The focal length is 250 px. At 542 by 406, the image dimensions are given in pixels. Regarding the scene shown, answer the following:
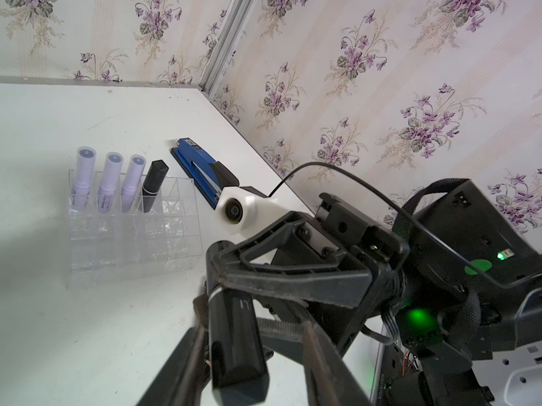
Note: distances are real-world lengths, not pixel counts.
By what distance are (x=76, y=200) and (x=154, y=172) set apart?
9.0 centimetres

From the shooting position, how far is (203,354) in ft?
0.310

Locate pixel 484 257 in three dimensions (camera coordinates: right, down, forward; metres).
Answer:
(0.146, 0.035, 0.182)

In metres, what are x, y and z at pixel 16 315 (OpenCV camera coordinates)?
(-0.238, 0.098, 0.221)

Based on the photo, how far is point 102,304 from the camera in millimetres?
266

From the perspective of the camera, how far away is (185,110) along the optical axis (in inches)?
23.28

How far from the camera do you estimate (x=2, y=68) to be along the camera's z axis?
372 millimetres

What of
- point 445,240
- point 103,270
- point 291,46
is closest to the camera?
point 445,240

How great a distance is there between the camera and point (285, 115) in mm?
705

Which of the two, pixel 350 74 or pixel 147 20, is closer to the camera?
pixel 147 20

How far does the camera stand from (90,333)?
24.6cm

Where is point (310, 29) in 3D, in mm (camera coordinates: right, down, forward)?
(96, -400, 613)

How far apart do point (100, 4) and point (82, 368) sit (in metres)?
0.535

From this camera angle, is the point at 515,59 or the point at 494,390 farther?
the point at 515,59

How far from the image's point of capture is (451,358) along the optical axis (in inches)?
8.55

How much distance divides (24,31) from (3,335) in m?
0.427

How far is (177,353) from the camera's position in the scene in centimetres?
7.7

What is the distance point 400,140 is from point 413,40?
194 millimetres

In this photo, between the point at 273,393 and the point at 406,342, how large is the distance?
18.7 cm

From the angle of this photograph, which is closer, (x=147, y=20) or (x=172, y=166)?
(x=172, y=166)

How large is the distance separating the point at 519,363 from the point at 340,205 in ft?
1.013

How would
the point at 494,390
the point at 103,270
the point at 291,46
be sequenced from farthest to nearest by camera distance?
the point at 291,46 > the point at 494,390 > the point at 103,270

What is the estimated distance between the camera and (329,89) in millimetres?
637
